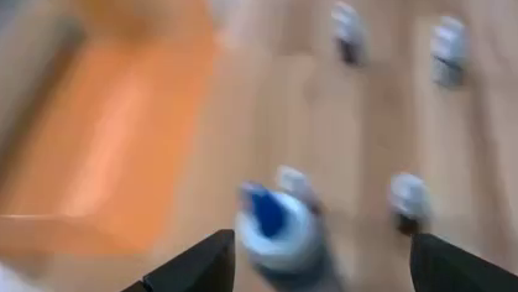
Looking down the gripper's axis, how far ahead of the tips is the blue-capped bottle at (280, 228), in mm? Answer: Approx. 39 millimetres
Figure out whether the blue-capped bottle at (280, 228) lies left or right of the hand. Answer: Left
